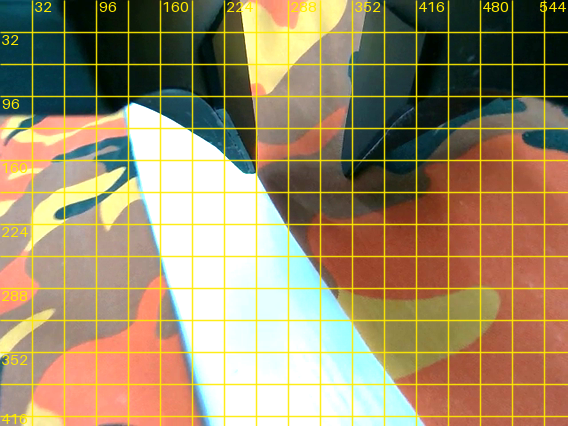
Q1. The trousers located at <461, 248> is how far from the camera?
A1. Approx. 11.8 cm

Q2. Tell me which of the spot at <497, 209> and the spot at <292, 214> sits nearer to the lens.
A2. The spot at <497, 209>

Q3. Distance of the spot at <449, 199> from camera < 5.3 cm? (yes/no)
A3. No

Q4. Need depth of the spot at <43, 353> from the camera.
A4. Approx. 15.8 cm

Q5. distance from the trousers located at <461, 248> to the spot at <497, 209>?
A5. Approx. 2.0 cm

